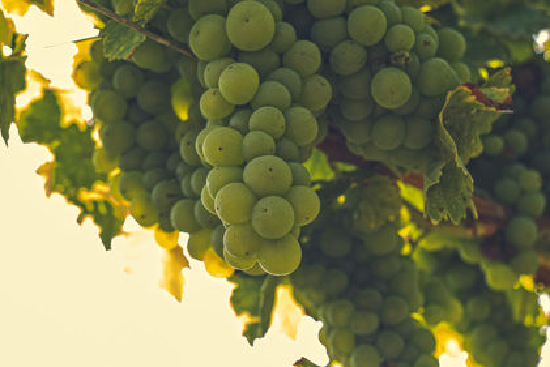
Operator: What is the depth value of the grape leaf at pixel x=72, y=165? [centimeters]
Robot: Around 47.3 cm.
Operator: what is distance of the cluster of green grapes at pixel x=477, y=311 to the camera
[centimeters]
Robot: About 52.9 cm.
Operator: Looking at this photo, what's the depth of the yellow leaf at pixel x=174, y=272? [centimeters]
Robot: Looks like 45.5 cm.
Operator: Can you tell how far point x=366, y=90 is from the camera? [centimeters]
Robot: I'd say 38.5 cm.
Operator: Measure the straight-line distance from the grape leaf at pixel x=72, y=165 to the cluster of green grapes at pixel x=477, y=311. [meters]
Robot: About 0.206 m.
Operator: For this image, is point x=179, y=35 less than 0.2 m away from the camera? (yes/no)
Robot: no
